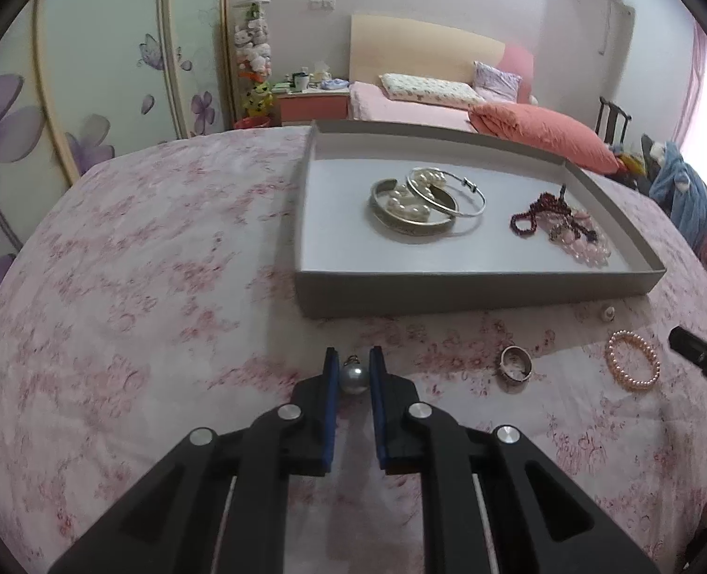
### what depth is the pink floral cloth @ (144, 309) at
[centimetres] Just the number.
14.2

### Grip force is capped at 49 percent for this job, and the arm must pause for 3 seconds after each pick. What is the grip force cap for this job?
49 percent

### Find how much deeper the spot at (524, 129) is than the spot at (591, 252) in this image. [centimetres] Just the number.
70.7

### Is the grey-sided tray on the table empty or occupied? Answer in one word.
Occupied

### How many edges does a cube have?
12 edges

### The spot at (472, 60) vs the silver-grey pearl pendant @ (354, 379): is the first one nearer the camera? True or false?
False

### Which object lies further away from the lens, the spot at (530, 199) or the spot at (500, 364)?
spot at (530, 199)

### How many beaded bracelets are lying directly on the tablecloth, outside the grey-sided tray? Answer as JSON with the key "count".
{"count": 1}

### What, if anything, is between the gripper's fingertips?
A small silver-grey pearl piece is between the fingertips.

